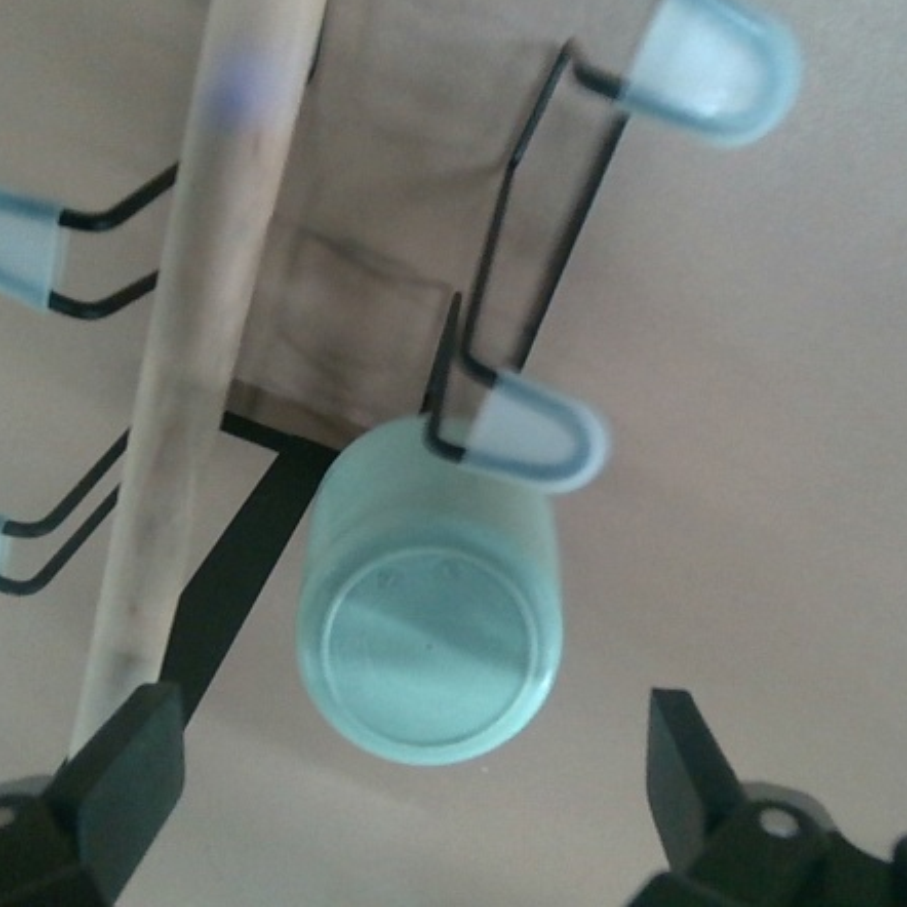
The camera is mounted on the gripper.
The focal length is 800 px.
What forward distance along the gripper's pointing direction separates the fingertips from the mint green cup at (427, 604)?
7 millimeters or so.
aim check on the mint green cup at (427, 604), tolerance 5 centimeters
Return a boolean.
True
